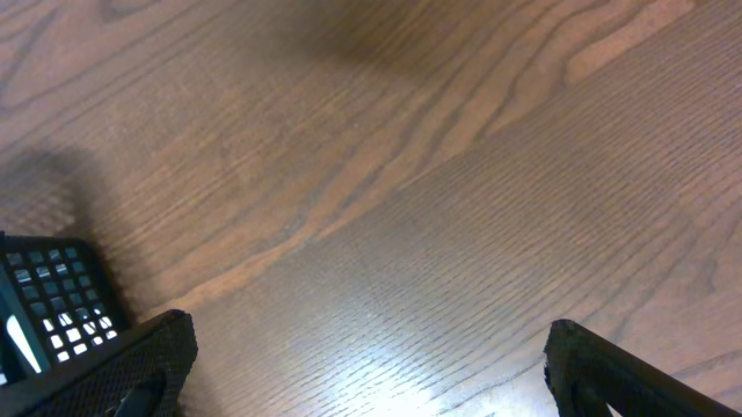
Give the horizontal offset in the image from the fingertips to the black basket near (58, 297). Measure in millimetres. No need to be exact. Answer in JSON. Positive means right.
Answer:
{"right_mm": -217}
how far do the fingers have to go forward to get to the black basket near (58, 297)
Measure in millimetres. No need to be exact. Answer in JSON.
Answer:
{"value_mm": 137}
